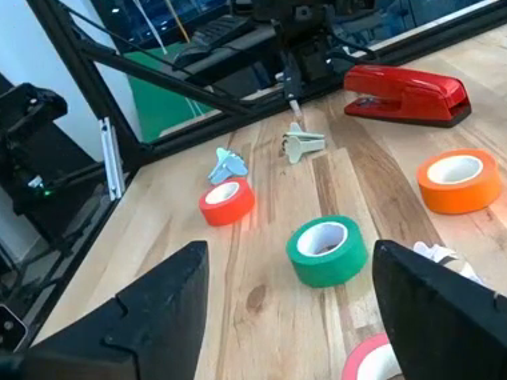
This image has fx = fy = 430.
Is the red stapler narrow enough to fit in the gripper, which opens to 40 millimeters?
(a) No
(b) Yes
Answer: a
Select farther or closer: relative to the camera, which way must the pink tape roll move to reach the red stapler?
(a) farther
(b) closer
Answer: a
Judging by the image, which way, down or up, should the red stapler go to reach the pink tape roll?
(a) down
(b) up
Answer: a
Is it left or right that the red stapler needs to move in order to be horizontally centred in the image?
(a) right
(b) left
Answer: b
